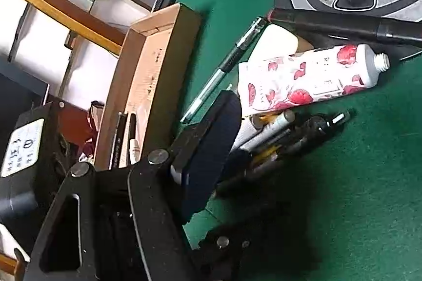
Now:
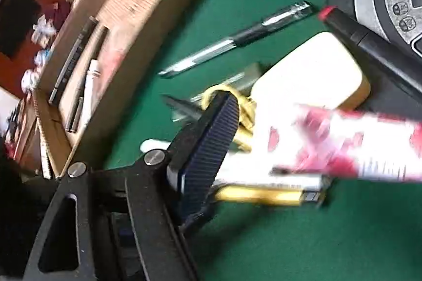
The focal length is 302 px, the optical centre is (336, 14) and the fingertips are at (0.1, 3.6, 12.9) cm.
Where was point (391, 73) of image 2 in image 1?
[324, 30]
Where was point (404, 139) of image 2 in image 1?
[333, 57]
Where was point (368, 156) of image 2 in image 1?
[313, 80]
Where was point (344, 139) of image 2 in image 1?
[294, 72]
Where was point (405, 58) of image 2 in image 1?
[330, 15]
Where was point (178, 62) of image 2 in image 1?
[191, 105]
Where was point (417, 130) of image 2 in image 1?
[342, 48]
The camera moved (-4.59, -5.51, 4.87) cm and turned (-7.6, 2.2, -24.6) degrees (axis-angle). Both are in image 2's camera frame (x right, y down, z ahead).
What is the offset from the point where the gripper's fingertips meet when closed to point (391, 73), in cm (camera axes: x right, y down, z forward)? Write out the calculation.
In image 1: (324, 30)
Lens distortion: small
Without the rotation = (324, 30) rotated by (7.6, -2.2, 24.6) degrees = (316, -18)
Shift in y = -18 − 73 = -91 px
Pixels from centre = -18 − 14 = -32 px
Depth = (focal length × move down − pixels from centre × move ahead) / shift = (302 × (-5.51) − (-32) × 4.87) / (-91) = (-1664.02 − (-155.84)) / (-91) = -1508.18 / (-91) = 16.6 cm
Right of the camera = (x − centre x) × depth / focal length = (391 − 336) × 16.6 / 302 = 3.0 cm
Down from the camera = (y − centre y) × depth / focal length = (73 − 14) × 16.6 / 302 = 3.2 cm
From the fingertips = (right, down, depth) − fingertips = (3.0, 3.2, 16.6) − (0.1, 3.6, 12.9) = (2.9, -0.4, 3.7) cm
If I closed now, would that point be between the fingertips? no
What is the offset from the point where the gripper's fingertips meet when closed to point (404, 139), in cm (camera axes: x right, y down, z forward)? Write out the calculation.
In image 1: (333, 57)
Lens distortion: too large to triangulate
Estimated depth ≈ 12.5 cm
Right of the camera ≈ 3.0 cm
Down from the camera ≈ 5.7 cm
From the fingertips = (right, down, depth) − fingertips = (3.0, 5.7, 12.5) − (0.1, 3.6, 12.9) = (2.9, 2.1, -0.4) cm
If I closed now, would that point be between the fingertips? no
